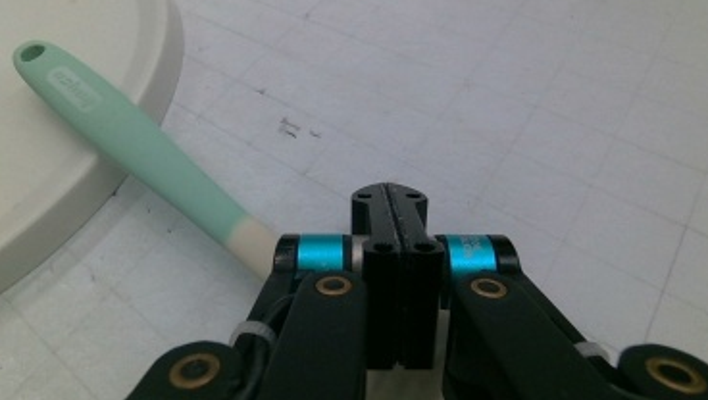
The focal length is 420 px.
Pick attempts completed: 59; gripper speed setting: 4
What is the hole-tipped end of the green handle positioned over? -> It is over the round, off-white object on the left.
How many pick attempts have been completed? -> 59 pick attempts
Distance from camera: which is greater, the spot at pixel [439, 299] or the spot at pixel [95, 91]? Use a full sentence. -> Comparing the spot at pixel [439, 299] with the spot at pixel [95, 91], the object at greater depth is the spot at pixel [95, 91].
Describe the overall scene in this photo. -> A black robot gripper with bright blue metallic parts reaches in from the bottom, over a white surface marked with faint grid lines. On the left, a utensil with a mint-green handle leans across the edge of a round, off-white object.
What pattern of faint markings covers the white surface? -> A grid of thin lines
